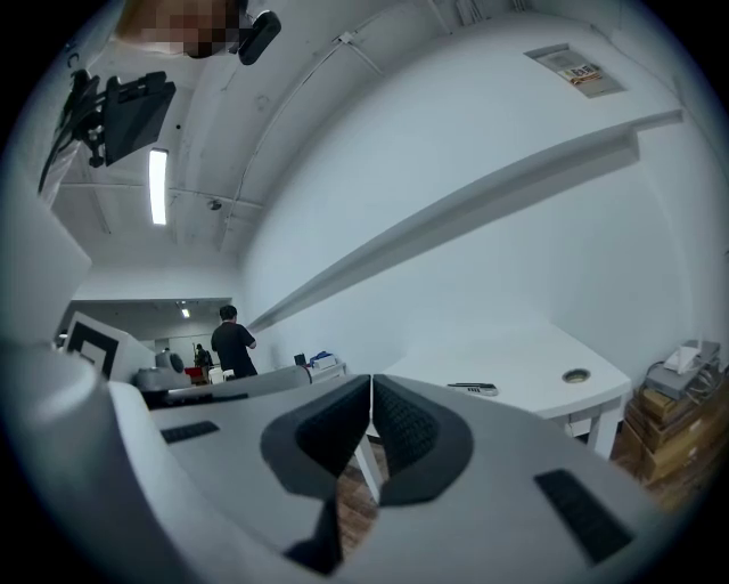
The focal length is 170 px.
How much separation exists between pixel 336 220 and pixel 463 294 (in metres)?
0.950

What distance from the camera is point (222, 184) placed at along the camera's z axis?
5.997 feet

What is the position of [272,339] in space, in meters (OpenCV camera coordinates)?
(-1.378, 0.722, 2.279)

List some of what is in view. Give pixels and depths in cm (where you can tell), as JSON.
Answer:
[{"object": "table", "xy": [535, 358]}, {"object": "person", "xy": [234, 341], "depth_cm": 160.6}, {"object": "utility knife", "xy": [473, 388], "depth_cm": 38.6}]

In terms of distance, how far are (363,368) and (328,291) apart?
27.44 inches

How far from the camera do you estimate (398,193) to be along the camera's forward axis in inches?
33.94

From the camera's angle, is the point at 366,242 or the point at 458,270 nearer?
the point at 458,270

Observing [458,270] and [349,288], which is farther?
[349,288]

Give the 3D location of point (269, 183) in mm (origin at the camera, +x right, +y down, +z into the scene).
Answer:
(-1355, -1481, 1973)

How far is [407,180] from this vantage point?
827 mm

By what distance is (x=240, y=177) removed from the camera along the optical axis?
6.128ft

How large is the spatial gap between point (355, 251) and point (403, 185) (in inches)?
19.06

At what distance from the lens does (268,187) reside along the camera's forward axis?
2.037 m

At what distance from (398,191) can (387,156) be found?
0.929 feet

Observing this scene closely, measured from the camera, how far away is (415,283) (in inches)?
38.29

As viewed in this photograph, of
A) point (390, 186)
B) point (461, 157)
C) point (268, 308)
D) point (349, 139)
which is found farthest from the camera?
point (268, 308)

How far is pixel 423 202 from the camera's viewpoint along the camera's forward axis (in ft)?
2.541

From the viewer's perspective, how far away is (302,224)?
1482 mm
